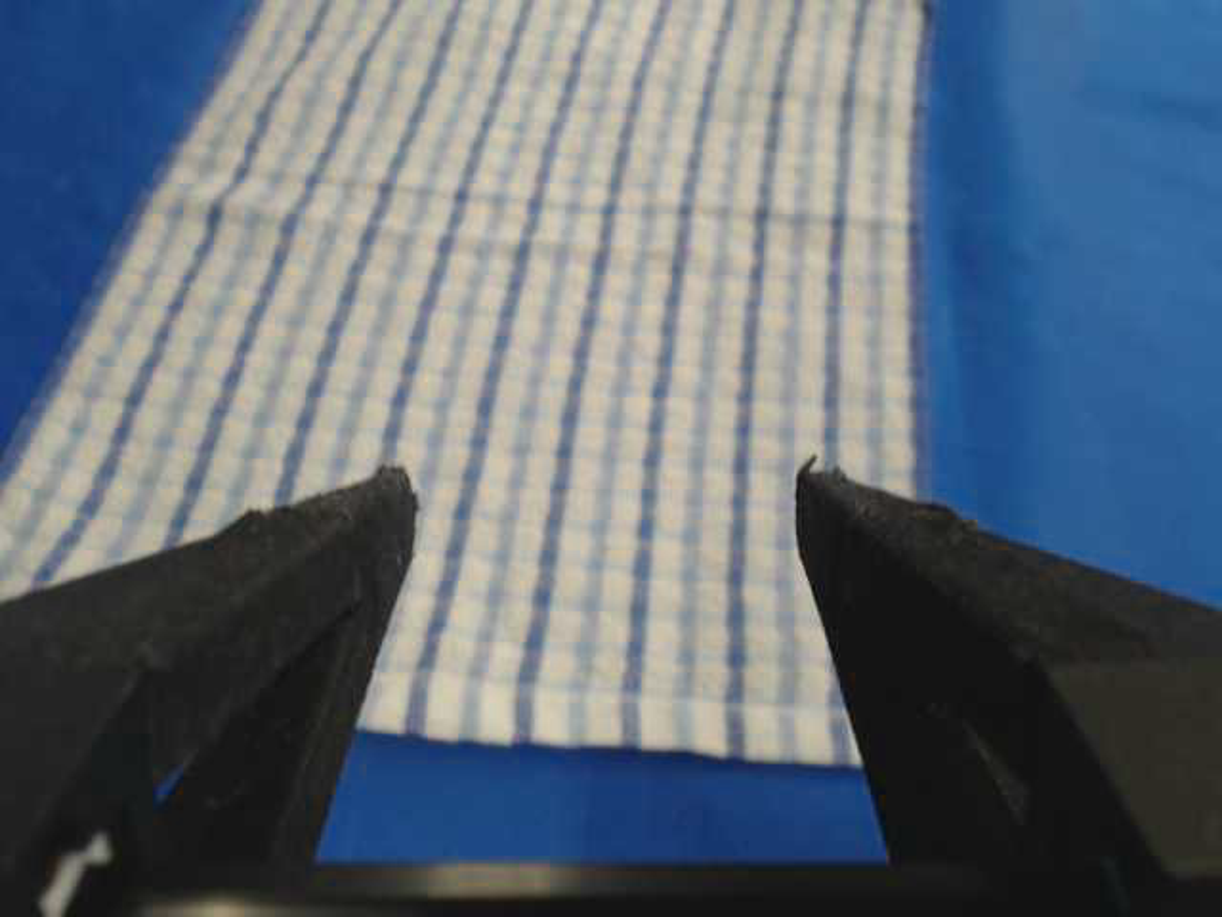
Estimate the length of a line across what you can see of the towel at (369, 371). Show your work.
True size ≈ 26.3 cm
Endpoints: (66, 365), (913, 383)
Size in pixels = √((913 - 66)² + (383 - 365)²) = 847 px
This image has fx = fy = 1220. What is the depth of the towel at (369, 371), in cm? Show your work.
Depth = focal length · true size / size in pixels = 1220 · 26.3 / 847 = 37.9 cm
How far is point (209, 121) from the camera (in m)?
0.446
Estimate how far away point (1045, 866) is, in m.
0.089
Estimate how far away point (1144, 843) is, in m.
0.085
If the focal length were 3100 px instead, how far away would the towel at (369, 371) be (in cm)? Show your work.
Depth = focal length · true size / size in pixels = 3100 · 26.3 / 847 = 96.3 cm
